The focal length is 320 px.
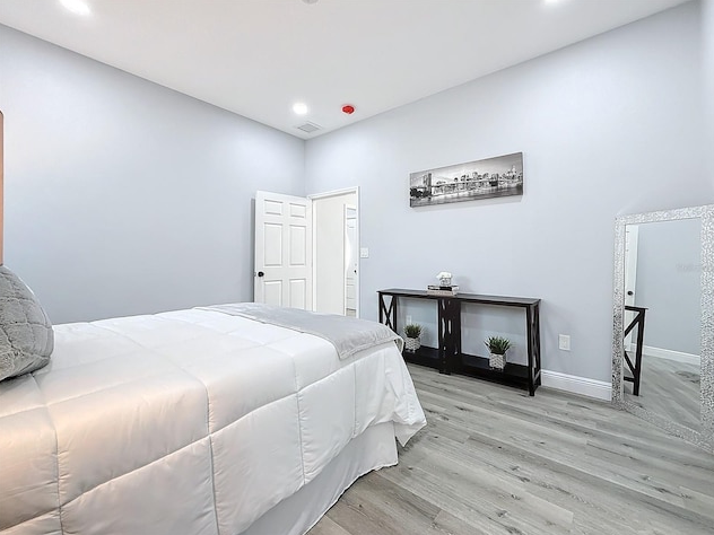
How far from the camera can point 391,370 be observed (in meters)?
1.69

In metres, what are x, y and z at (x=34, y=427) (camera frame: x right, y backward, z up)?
(-0.68, -0.69, -0.34)

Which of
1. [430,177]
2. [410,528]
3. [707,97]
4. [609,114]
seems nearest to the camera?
[410,528]

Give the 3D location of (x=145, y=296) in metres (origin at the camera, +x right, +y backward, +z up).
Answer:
(-2.04, -3.14, -0.28)

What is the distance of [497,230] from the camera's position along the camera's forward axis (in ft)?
10.0

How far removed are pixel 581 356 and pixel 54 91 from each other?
479cm

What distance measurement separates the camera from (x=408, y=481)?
1588mm

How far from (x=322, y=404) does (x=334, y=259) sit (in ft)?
13.7

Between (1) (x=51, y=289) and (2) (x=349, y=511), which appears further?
(1) (x=51, y=289)

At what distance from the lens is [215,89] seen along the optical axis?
3.32 m

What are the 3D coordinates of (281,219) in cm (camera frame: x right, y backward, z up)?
(-98, -424, 63)

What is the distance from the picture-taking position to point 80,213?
9.07ft

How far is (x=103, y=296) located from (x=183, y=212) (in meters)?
1.08

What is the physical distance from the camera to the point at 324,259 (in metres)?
5.33

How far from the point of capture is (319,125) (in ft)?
13.7

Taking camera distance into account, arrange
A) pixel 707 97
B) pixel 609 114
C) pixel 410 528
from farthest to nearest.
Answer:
pixel 609 114, pixel 707 97, pixel 410 528

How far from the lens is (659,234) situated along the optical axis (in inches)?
88.2

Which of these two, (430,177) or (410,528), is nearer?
(410,528)

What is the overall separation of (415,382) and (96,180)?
131 inches

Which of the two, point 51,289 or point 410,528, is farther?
point 51,289

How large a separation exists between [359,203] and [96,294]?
9.25 ft

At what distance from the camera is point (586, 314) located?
261 centimetres

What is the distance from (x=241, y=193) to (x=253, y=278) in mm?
1045
